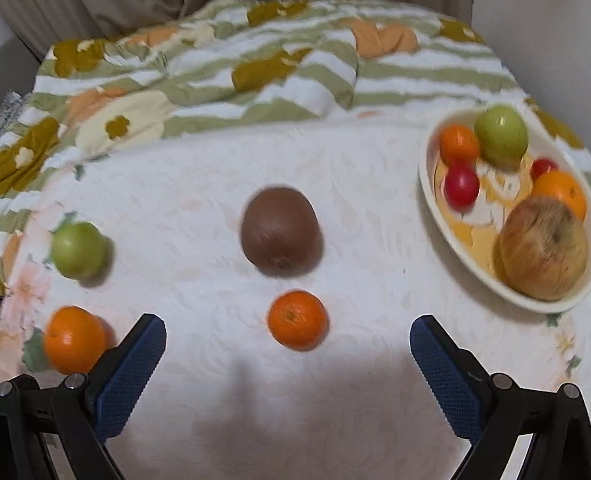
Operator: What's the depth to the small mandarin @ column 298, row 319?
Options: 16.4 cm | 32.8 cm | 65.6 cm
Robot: 16.4 cm
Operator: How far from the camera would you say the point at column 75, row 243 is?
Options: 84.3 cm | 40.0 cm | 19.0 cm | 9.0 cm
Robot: 19.0 cm
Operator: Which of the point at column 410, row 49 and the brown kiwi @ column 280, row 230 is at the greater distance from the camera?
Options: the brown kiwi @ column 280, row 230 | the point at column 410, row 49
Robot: the point at column 410, row 49
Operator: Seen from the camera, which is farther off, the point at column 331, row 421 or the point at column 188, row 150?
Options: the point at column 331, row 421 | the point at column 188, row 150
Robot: the point at column 188, row 150
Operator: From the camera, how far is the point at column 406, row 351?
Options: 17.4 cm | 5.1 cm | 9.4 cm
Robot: 17.4 cm
